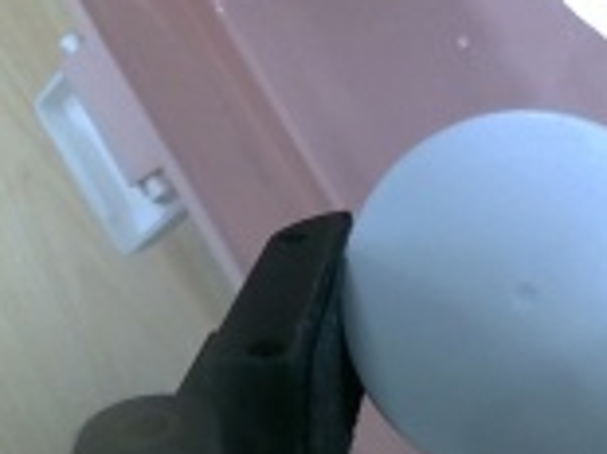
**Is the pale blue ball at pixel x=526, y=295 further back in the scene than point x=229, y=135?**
No.

